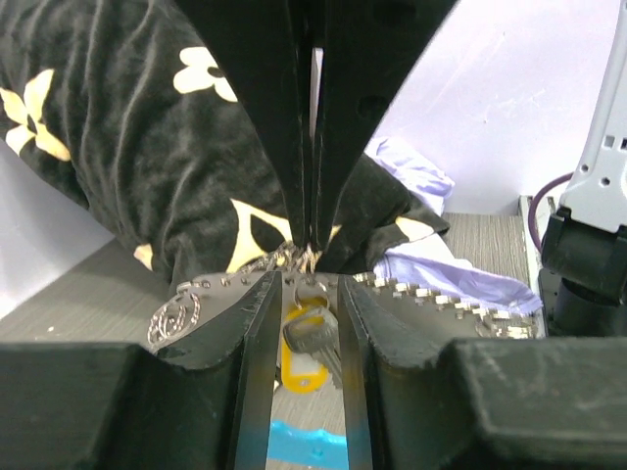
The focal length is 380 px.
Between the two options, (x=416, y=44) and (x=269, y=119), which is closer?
(x=416, y=44)

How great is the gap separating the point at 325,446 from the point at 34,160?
0.52 metres

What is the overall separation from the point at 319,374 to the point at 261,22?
0.497 ft

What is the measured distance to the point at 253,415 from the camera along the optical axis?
0.08 m

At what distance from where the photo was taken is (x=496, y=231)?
1.888 feet

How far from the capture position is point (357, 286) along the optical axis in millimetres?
126

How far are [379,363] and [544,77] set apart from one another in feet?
2.10

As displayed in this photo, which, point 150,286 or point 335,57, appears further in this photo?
point 150,286

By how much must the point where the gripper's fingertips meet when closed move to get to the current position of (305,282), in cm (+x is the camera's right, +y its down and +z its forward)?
(-0.1, 0.3, 1.6)

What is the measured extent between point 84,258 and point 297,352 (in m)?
0.65

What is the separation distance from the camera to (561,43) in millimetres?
527

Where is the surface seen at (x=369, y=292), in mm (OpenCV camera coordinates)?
(24, 24, 166)

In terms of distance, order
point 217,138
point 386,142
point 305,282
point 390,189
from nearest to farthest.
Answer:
point 305,282 → point 217,138 → point 390,189 → point 386,142

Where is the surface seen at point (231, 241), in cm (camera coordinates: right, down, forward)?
(-8.7, 0.5, 40.9)

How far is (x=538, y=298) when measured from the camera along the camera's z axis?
1.419 feet

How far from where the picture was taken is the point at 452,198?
699mm

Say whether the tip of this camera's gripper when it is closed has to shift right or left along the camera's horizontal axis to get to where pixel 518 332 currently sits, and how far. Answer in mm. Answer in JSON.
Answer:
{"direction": "right", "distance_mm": 89}

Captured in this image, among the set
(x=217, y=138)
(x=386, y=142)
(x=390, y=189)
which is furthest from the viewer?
(x=386, y=142)

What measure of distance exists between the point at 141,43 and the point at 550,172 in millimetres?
631

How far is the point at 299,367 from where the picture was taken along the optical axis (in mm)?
178

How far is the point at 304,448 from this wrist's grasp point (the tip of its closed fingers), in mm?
112

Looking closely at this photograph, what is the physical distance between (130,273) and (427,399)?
0.66 meters

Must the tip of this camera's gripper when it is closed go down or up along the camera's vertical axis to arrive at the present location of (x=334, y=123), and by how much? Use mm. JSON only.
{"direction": "up", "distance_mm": 47}

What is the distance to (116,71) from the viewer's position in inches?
17.85

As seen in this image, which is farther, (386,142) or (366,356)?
(386,142)

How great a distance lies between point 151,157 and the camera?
44.7 cm

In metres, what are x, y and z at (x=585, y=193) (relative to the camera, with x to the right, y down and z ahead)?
(0.214, -0.034, 0.299)
